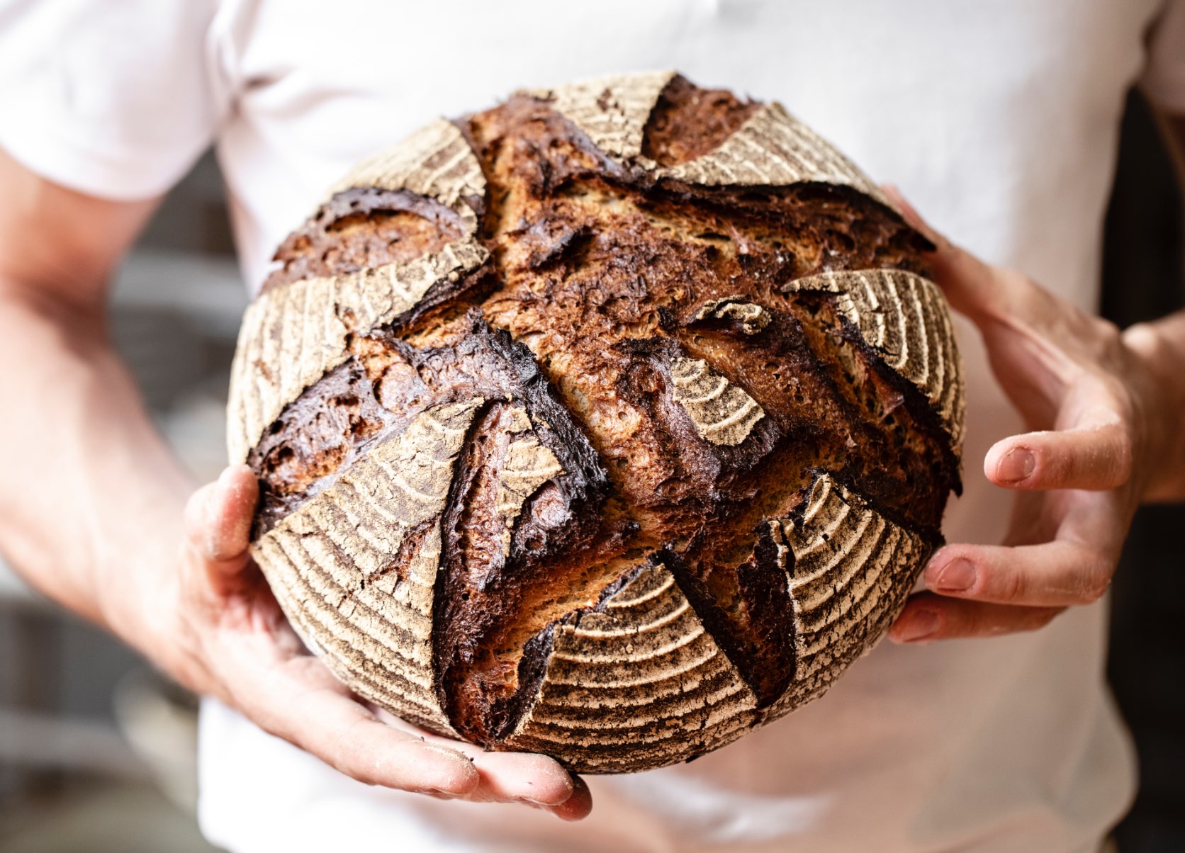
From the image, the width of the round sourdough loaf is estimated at 9.4 in.
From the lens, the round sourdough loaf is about 19.8 in away.
